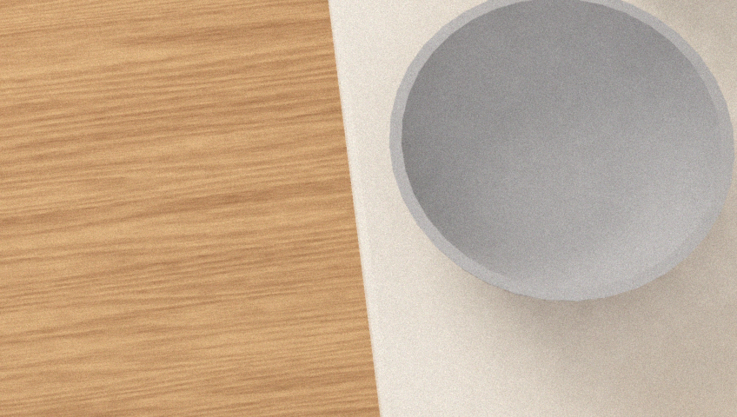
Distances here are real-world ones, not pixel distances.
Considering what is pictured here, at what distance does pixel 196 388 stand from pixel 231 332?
1.79 inches

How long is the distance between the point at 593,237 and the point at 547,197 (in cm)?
1.5

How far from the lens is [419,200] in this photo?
35.6 centimetres

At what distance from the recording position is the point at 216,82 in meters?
1.081

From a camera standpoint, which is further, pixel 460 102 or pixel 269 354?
pixel 269 354

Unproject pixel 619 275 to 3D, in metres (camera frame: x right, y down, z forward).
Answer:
(0.060, 0.016, 0.353)

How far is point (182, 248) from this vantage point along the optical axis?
1.032m

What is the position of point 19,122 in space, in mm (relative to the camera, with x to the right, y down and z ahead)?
(-254, -63, 1072)

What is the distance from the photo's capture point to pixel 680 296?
367 mm

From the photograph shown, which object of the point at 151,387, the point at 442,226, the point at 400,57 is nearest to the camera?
the point at 442,226

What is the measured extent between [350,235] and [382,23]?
0.640 m

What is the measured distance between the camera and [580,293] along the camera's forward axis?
13.43 inches

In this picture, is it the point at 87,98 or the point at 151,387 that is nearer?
the point at 151,387

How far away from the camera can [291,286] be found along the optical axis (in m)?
1.020

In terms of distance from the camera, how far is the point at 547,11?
1.229 feet

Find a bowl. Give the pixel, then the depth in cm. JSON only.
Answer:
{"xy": [561, 146], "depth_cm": 37.9}

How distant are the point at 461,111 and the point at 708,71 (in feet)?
0.205

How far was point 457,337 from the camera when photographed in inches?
14.34
